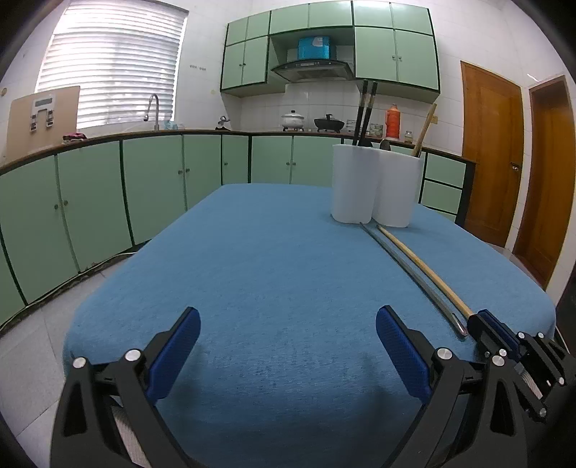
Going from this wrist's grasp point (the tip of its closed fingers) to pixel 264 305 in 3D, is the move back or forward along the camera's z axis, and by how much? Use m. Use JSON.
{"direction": "forward", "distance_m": 0.027}

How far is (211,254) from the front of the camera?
22.4 centimetres

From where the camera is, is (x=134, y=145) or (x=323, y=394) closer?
(x=323, y=394)

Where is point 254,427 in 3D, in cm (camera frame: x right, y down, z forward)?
(-1.6, 8.4, 7.5)

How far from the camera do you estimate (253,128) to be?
8.426ft

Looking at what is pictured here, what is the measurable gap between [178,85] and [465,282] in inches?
99.14

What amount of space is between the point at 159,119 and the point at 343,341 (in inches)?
89.07

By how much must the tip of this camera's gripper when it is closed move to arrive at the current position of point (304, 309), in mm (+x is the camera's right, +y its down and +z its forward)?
(11, 12, 26)

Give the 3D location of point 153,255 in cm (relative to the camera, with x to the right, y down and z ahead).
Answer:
(-15.1, 1.1, 21.2)

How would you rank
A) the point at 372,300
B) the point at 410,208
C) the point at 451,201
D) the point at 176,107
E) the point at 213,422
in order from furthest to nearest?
the point at 176,107, the point at 451,201, the point at 410,208, the point at 372,300, the point at 213,422

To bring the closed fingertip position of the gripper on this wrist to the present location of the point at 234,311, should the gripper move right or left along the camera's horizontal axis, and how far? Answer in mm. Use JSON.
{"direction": "left", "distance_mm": 39}

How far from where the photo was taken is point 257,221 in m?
0.325

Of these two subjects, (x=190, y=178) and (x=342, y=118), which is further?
(x=342, y=118)

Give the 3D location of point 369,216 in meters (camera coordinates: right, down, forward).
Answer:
(0.133, -0.047, 0.347)

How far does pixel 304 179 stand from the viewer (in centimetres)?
200.8

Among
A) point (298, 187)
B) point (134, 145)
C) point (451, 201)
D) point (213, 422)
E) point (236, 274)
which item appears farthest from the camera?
point (451, 201)

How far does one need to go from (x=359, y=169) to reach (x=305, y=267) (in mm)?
189

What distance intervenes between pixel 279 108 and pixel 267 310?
9.144 ft

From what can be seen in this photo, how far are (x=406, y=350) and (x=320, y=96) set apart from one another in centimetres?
267.6

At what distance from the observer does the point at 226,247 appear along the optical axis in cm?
24.1

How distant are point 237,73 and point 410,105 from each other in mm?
1940

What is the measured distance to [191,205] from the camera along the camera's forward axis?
62.87 inches

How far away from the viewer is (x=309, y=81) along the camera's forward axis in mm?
2047

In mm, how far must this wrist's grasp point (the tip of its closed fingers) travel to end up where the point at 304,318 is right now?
26

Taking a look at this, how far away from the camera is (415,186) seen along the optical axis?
31.6 centimetres

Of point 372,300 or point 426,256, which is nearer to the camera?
point 372,300

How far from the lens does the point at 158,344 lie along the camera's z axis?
2.85 inches
